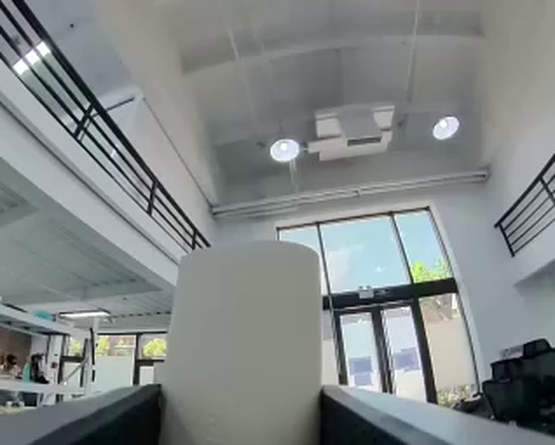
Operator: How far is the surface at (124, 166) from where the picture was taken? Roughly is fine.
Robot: 2.93 meters.
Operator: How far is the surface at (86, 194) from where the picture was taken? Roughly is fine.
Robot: 1.86 meters.
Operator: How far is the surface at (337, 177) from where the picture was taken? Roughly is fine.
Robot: 6.18 meters.
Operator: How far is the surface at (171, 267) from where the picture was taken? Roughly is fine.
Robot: 3.04 meters.
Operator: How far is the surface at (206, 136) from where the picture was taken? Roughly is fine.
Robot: 5.54 meters.
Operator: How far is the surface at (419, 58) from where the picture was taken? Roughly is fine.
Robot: 4.68 meters.
